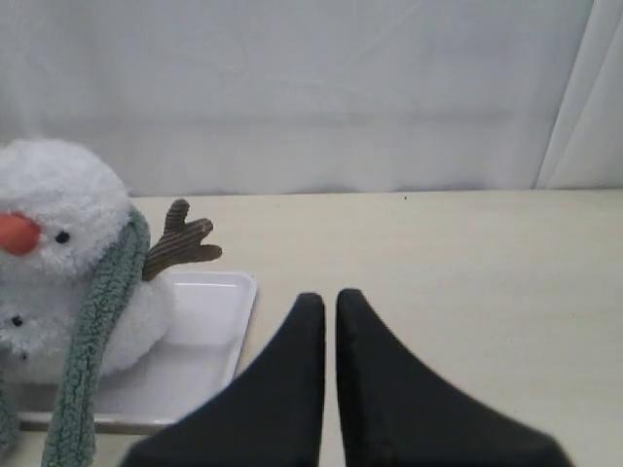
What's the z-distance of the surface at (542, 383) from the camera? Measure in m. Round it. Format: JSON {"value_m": 0.38}
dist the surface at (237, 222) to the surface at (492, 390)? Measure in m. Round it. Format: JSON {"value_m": 0.38}
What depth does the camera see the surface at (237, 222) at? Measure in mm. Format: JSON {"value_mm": 641}
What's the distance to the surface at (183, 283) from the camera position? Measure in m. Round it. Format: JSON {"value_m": 0.51}
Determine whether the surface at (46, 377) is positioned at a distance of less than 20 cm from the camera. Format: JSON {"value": false}
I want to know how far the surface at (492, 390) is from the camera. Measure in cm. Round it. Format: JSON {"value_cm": 38}
